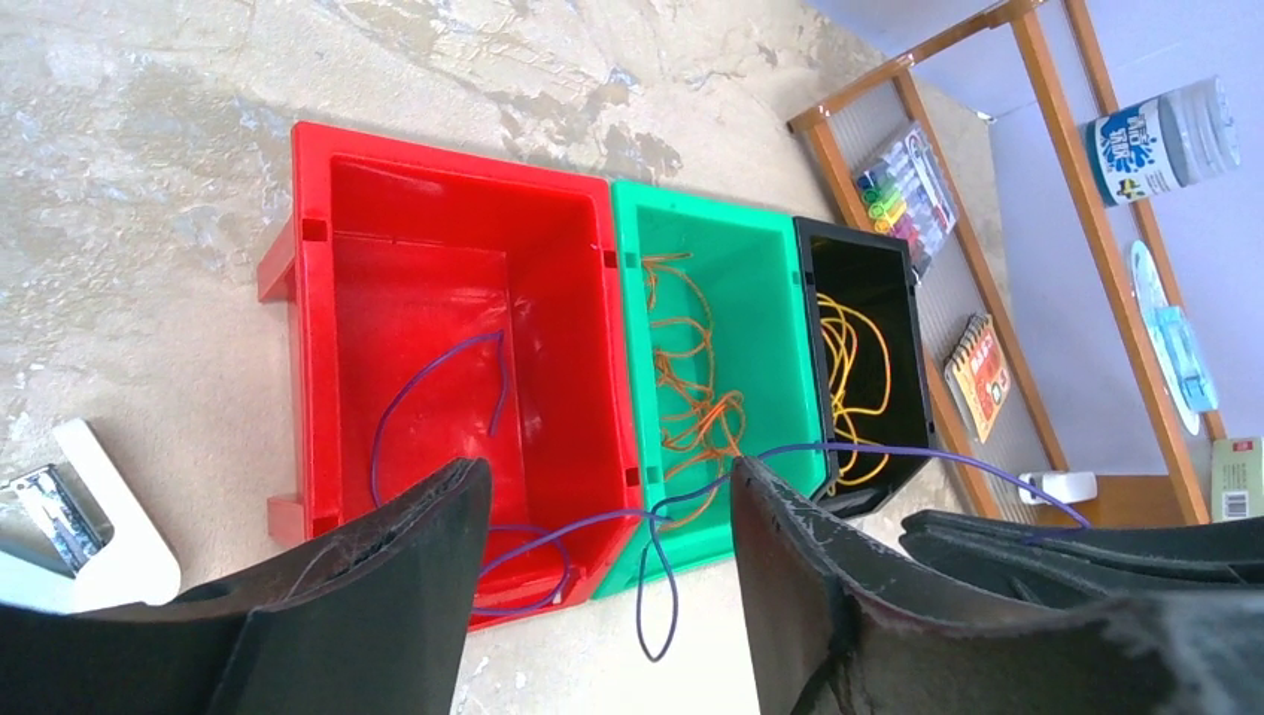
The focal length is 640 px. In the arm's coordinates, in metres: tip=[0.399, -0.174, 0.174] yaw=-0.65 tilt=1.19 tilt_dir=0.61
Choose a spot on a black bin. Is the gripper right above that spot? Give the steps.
Black bin: at (857, 267)
Going straight down, the gripper lands at: (387, 494)
Gap right in the image ~ 0.276 m
Gap up in the image ~ 0.159 m
Image right, in the arm's axes = (cos(yaw), sin(yaw)) = (cos(-0.65), sin(-0.65)) = (0.796, -0.605)
Image up, in the arm's axes = (-sin(yaw), cos(yaw)) = (0.605, 0.796)
Move = gap right * image right + gap up * image up = 0.276 * (0.796, -0.605) + 0.159 * (0.605, 0.796) = (0.316, -0.040) m
New position = tip + move = (0.399, -0.174) + (0.316, -0.040) = (0.715, -0.214) m
Length of the move = sqrt(0.316**2 + (-0.040)**2) = 0.319 m
Lined up (within 0.02 m)? 0.319 >= 0.02, so no
